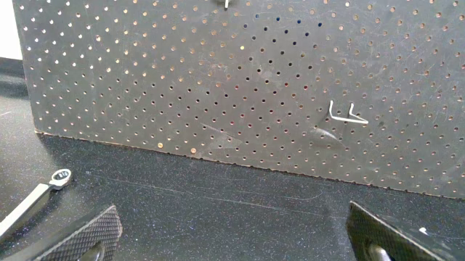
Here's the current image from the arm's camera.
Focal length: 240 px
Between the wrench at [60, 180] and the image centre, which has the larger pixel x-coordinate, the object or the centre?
the centre
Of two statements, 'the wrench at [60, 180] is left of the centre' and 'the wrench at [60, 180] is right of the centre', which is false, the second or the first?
the second
